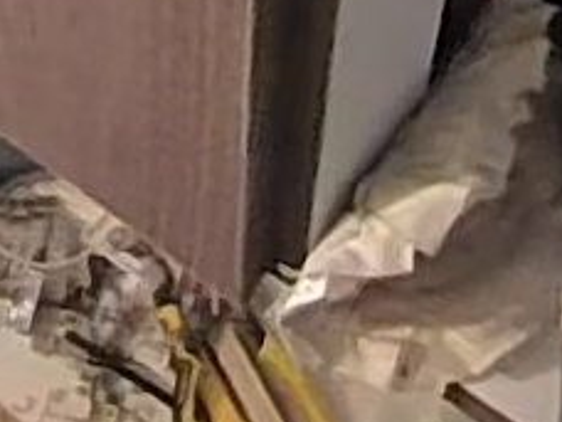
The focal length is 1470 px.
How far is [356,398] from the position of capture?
4.075 feet

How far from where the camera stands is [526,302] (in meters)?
0.61

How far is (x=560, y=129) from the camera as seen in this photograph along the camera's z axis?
2.108ft

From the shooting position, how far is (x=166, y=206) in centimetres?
61.3

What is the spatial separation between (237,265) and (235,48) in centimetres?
13.2

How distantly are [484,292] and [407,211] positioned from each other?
0.07 meters

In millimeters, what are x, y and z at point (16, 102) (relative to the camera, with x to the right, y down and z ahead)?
(-116, -47, 635)

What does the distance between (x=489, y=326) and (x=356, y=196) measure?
3.03 inches

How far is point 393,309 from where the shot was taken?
2.002 feet

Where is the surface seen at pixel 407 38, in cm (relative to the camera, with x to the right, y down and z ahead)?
(4.7, -6.4, 55.4)

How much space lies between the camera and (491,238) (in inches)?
24.58

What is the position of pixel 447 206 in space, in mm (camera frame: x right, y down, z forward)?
(62, -2, 556)

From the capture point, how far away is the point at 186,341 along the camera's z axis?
1.23m

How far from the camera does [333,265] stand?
0.57m

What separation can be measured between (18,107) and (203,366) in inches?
24.34

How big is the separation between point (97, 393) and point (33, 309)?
0.10 metres

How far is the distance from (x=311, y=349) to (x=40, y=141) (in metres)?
0.15

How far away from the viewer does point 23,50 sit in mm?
593
